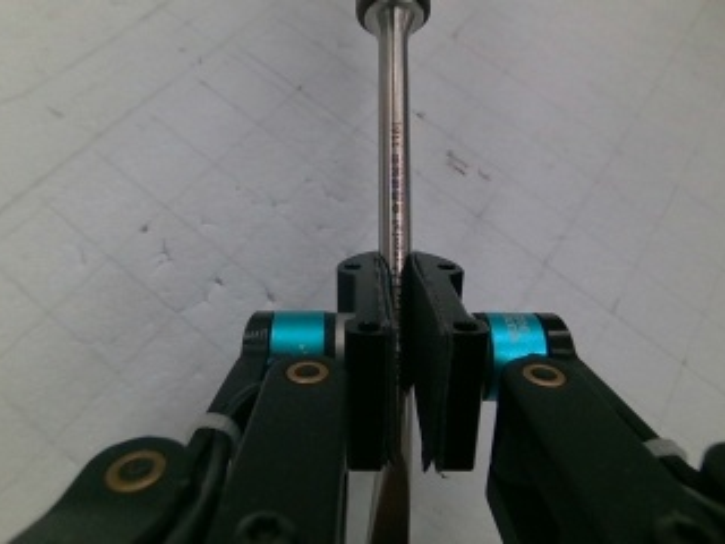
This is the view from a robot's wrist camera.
I want to know how far point (x=492, y=98) is from the camera.
(A) 362 mm (B) 172 mm
(B)
how far away is point (x=202, y=279) from the camera in this shot
(A) 60 mm (B) 28 mm (C) 129 mm (D) 278 mm
(C)
Let me know the depth of point (x=336, y=153).
(A) 83 mm (B) 152 mm
(B)
how far past point (x=266, y=413) is point (x=619, y=239), depth-wise
(A) 140 mm (B) 199 mm (C) 283 mm (D) 98 mm
(D)
